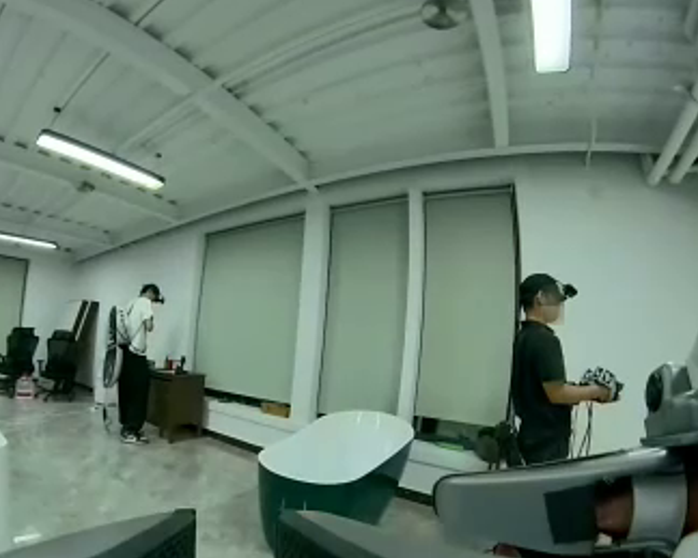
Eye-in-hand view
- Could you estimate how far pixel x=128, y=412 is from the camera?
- 2.48 m
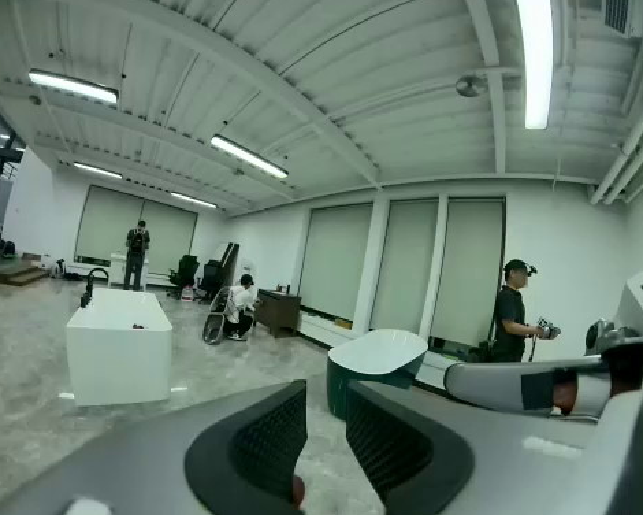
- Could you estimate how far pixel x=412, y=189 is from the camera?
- 2.85 m
